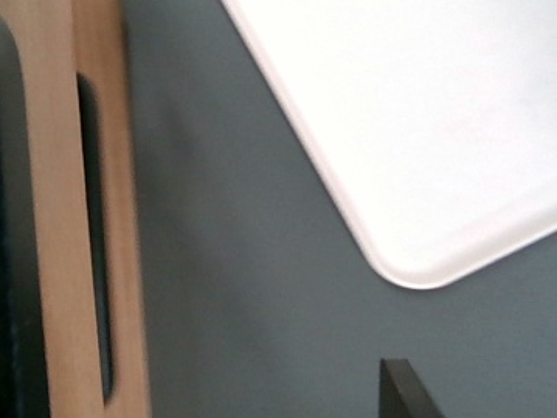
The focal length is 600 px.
Point 53,199 is how far from the camera (centimetres)?
Answer:
Looks like 21.2 centimetres.
Compute the norm of the vector from point 129,222 to point 421,275. [centimetres]
Answer:
Looks like 19.5 centimetres.
What's the depth to point 421,275 (centimetres)?
Answer:
The camera is 39.3 centimetres from point 421,275.
depth from camera for point 315,347
[centimetres]
Answer:
About 41.2 centimetres.
What's the camera depth reading for point 256,207 (centimetres)?
Answer:
About 40.6 centimetres.
